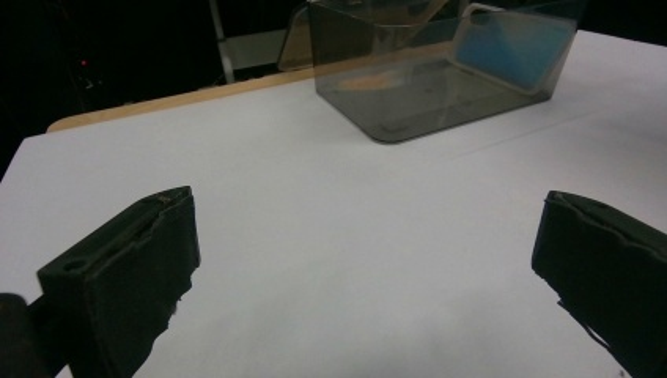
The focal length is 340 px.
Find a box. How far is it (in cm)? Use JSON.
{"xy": [394, 101], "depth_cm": 27.9}
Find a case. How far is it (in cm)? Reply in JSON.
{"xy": [510, 48], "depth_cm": 29.6}
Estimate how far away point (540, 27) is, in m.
0.297
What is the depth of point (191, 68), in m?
1.525
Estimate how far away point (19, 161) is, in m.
0.309
